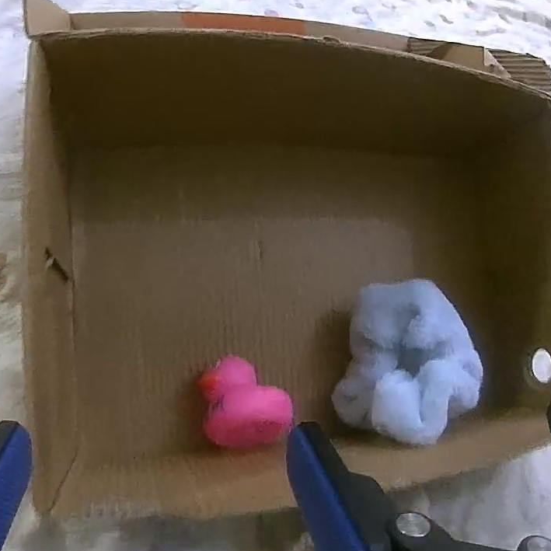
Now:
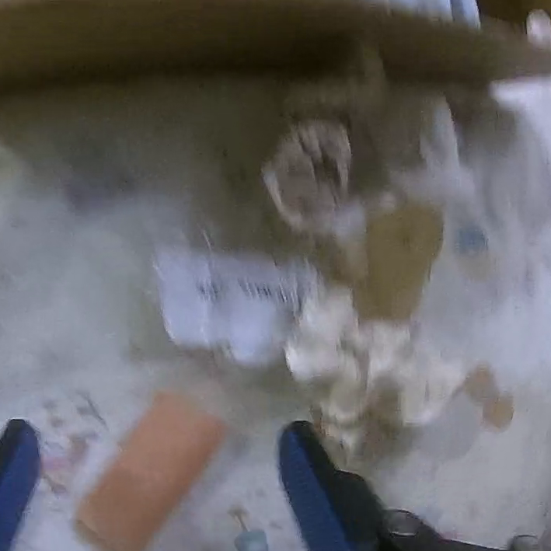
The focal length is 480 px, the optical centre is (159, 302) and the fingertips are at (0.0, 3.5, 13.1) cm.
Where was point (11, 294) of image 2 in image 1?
out of view
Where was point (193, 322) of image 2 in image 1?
out of view
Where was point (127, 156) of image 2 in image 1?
[193, 527]
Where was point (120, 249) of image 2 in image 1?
out of view
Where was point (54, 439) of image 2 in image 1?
out of view
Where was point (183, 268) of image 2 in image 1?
out of view
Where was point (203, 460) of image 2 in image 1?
out of view
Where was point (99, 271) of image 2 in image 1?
out of view
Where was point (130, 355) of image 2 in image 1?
out of view
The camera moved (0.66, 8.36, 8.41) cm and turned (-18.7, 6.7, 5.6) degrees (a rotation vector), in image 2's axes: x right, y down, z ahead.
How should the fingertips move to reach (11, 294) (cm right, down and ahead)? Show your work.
Same point in image 1: out of view, so can't triangulate
Depth by eye: about 14.5 cm
Right of the camera = (x - centre x) * depth / focal length = (11 - 159) * 14.5 / 480 = -4.5 cm
Down from the camera = (y - centre y) * depth / focal length = (294 - 302) * 14.5 / 480 = -0.2 cm
Offset = (right, down, depth) - fingertips = (-4.5, -0.2, 14.5) - (0.0, 3.5, 13.1) = (-4.5, -3.7, 1.4) cm
Between the fingers? no
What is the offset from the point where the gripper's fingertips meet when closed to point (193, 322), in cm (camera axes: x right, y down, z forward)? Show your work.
Same point in image 1: out of view, so can't triangulate
Depth by eye: about 14.5 cm
Right of the camera = (x - centre x) * depth / focal length = (193 - 159) * 14.5 / 480 = 1.0 cm
Down from the camera = (y - centre y) * depth / focal length = (322 - 302) * 14.5 / 480 = 0.6 cm
Offset = (right, down, depth) - fingertips = (1.0, 0.6, 14.5) - (0.0, 3.5, 13.1) = (1.0, -2.9, 1.4) cm
Between the fingers? no
